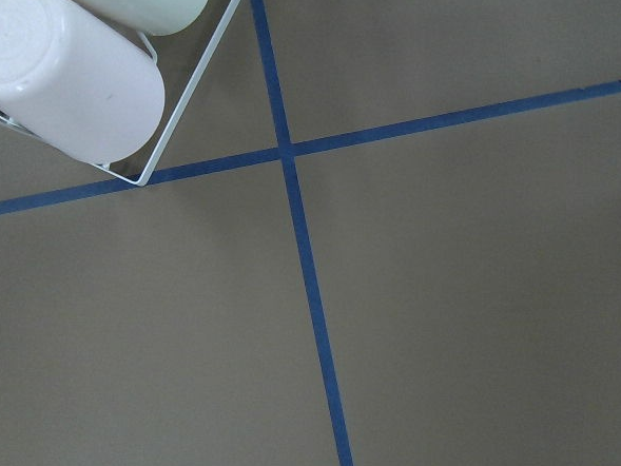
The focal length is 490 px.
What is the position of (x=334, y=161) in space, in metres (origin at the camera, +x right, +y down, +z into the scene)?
(0.019, -0.054, 0.375)

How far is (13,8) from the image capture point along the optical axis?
0.211 meters

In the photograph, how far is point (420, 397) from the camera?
1.217 feet

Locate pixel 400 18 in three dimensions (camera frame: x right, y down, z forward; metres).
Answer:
(0.069, -0.165, 0.378)

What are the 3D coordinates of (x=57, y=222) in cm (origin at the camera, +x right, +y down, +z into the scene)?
(-19.1, -0.8, 37.1)

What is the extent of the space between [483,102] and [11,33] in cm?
31.0

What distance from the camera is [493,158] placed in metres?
0.376

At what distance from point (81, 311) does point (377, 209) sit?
236mm

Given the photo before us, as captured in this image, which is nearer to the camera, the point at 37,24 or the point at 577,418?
the point at 37,24

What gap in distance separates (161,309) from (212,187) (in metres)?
0.100

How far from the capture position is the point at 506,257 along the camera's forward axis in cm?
37.4

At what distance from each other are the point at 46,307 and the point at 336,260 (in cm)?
22.1

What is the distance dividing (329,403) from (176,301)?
139 mm

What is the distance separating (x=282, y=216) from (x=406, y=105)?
12.8cm

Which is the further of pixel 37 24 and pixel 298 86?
pixel 298 86

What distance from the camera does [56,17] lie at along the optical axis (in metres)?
0.212

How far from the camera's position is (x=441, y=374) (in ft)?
1.219

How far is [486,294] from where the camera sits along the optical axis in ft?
1.225

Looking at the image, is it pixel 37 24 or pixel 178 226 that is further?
pixel 178 226

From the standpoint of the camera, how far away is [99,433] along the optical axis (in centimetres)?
36.7

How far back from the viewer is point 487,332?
14.68 inches
